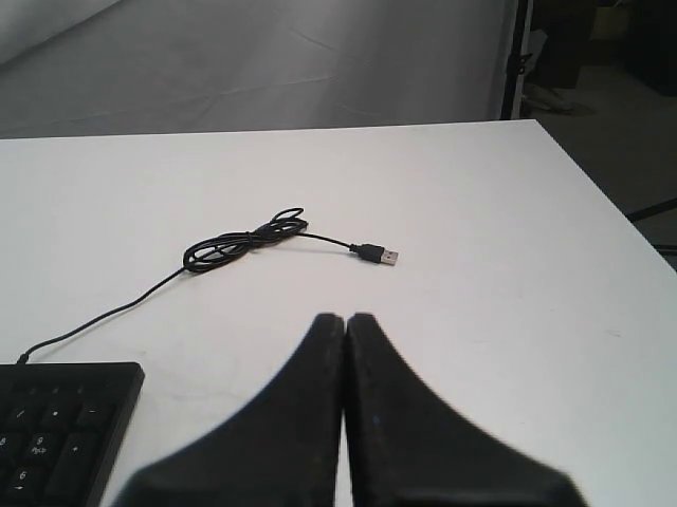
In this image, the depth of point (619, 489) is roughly 276 millimetres.
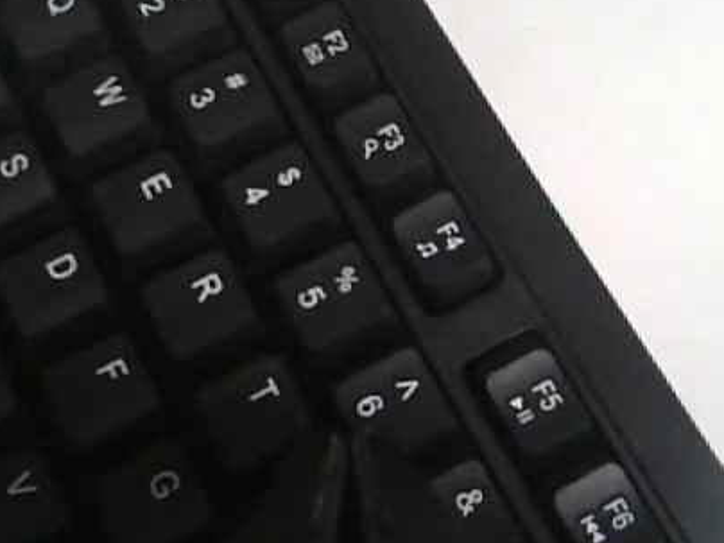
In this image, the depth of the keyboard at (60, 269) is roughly 138 millimetres.
